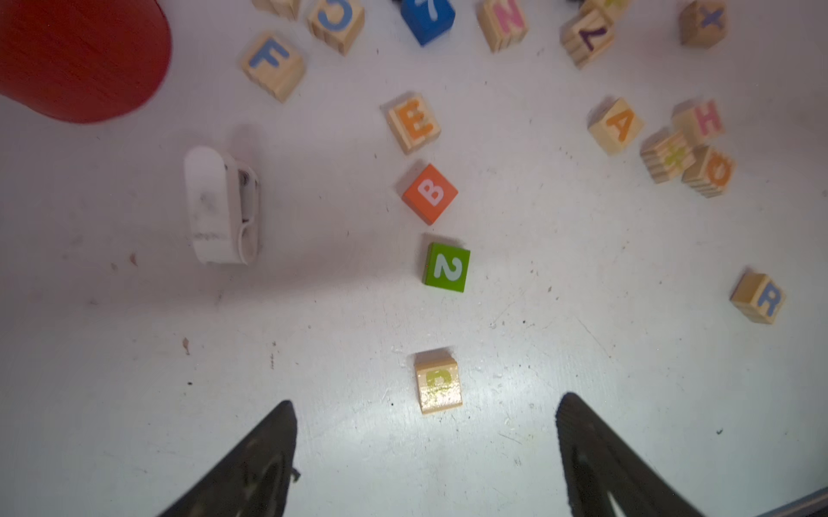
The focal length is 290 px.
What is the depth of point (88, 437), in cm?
18.6
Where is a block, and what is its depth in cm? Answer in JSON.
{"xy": [757, 298], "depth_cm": 24.3}
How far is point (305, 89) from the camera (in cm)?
21.3
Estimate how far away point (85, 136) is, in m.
0.191
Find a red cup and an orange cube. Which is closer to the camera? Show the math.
Red cup: at (84, 52), depth ≈ 15.4 cm
Orange cube: at (429, 194), depth ≈ 21.0 cm
Depths: 15.4 < 21.0
Closer: red cup
